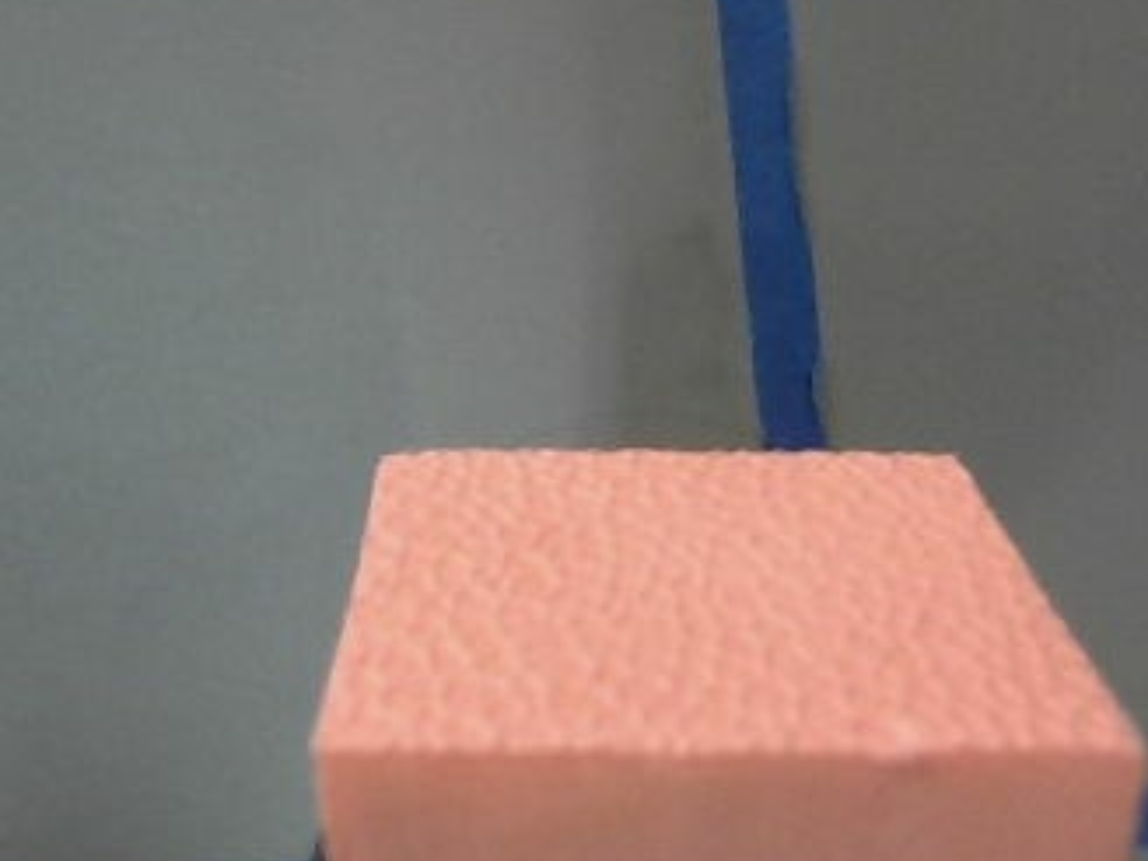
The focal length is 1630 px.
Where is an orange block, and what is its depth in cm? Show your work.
Pixel: (736, 775)
Endpoints: (320, 787), (1142, 787)
Size in the image = 1142 - 320 = 822 px
True size ~ 6.1 cm
Depth = focal length * true size / size in the image = 1630 * 6.1 / 822 = 12.1 cm
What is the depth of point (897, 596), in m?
0.136
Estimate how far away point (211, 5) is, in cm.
22.8
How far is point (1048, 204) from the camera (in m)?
0.226
